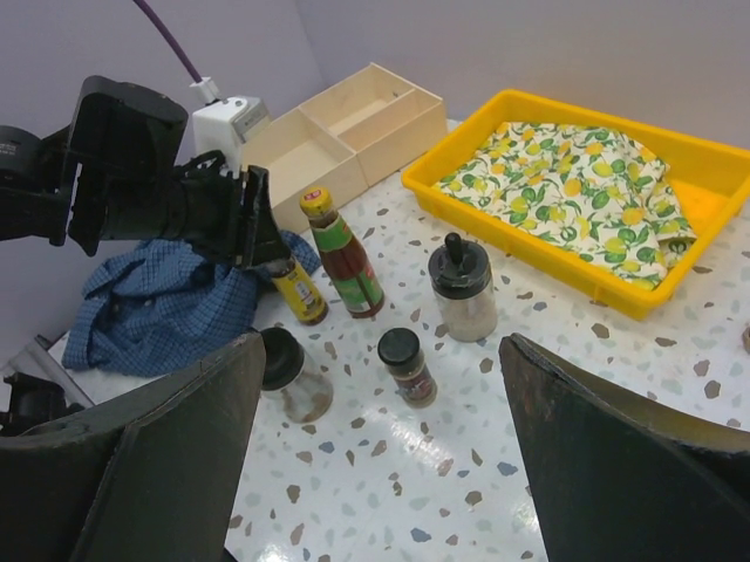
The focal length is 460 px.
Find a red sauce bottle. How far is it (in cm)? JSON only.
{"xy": [345, 260], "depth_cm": 51.5}
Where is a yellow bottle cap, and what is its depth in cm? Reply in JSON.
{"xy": [316, 201], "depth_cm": 46.0}
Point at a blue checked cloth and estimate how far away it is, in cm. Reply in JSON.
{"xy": [159, 307], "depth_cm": 63.7}
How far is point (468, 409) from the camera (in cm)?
48.8
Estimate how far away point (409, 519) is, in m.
0.438
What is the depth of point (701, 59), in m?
0.545
